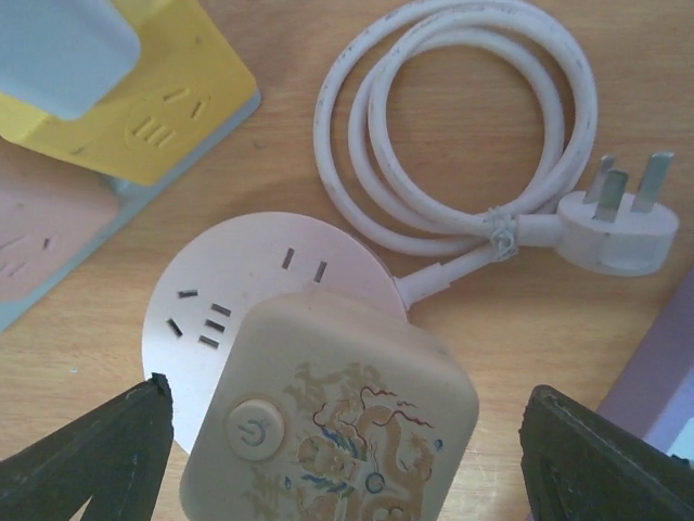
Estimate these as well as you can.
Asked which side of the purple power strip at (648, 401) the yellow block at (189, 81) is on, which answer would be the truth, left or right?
left
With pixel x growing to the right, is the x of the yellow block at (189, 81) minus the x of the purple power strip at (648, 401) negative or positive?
negative
